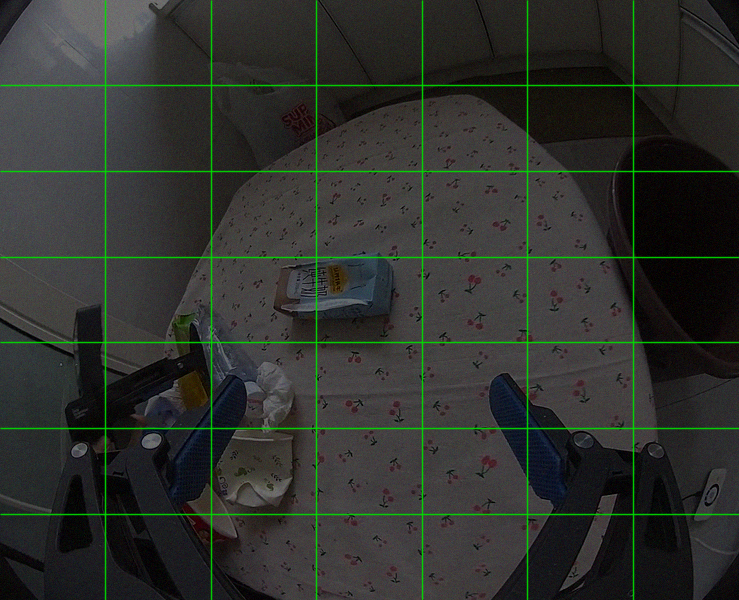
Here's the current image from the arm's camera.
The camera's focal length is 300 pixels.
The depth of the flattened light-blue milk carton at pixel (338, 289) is 288 mm.
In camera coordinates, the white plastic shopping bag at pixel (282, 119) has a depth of 712 mm.
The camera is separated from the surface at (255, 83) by 643 mm.
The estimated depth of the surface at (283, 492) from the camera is 239 mm.
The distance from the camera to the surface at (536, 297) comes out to 224 mm.
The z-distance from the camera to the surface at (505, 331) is 227 mm.
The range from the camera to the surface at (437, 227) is 293 mm.
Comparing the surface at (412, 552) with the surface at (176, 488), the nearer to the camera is the surface at (176, 488).
